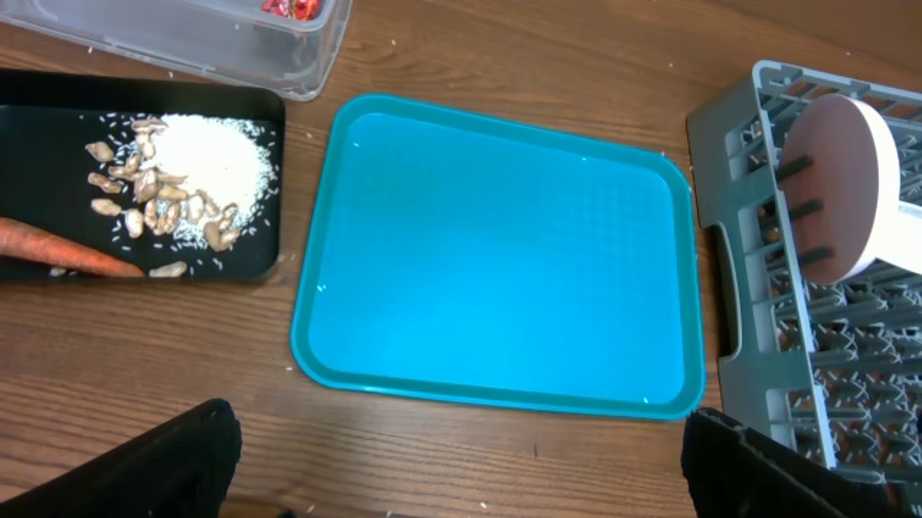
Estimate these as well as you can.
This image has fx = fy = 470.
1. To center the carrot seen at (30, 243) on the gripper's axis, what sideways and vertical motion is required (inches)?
14 in to the left; 3 in down
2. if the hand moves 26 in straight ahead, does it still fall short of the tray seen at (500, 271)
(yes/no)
no
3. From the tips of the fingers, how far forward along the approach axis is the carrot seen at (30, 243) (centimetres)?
26 cm
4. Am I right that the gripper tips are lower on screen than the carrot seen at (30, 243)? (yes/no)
yes
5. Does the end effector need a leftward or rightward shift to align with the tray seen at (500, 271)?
right
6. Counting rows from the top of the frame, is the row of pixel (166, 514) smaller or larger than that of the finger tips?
larger
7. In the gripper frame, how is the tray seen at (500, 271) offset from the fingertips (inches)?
1 in to the right; 6 in down; 14 in forward
